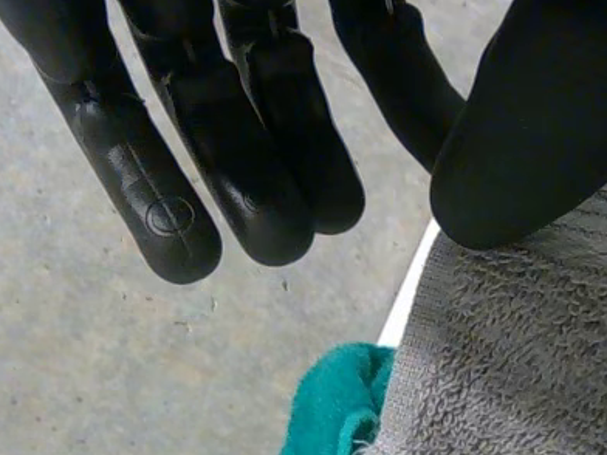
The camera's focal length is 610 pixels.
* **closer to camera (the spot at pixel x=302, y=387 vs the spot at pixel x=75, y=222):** spot at pixel x=302, y=387
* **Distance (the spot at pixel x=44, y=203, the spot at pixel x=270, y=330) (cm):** 21.8
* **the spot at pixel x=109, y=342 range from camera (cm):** 52.3
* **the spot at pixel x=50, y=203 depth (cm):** 52.3
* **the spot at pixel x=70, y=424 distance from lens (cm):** 51.4
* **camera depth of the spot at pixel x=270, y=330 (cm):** 54.4
